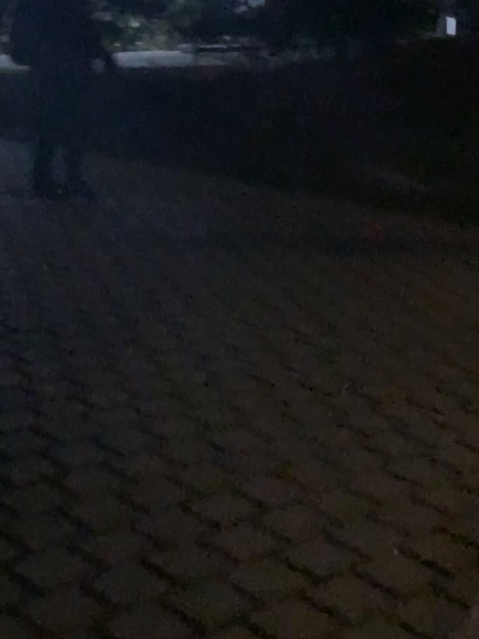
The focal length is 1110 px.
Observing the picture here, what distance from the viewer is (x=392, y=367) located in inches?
180

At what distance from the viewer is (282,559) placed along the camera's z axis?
117 inches

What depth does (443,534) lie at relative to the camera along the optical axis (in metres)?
3.15

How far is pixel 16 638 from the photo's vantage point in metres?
2.55

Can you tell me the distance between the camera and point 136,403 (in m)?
4.10

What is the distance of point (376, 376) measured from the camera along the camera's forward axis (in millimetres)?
4445

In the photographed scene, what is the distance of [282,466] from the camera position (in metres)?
3.59

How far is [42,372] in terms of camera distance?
14.4 feet
